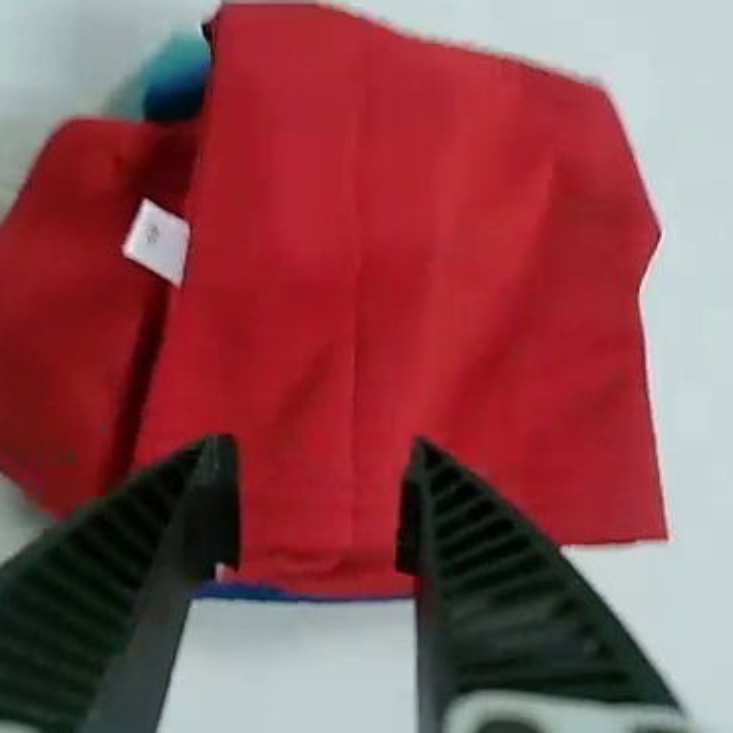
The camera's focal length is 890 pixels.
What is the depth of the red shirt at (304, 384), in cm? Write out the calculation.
True size ≈ 15.7 cm
Edge pixels: (304, 2), (304, 596)
Size in the image = 596 − 2 = 594 px
Distance = focal length × true size ÷ size in the image = 890 × 15.7 ÷ 594 = 23.5 cm
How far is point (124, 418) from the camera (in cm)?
22.3
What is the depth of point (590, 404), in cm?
24.6
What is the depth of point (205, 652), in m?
0.27
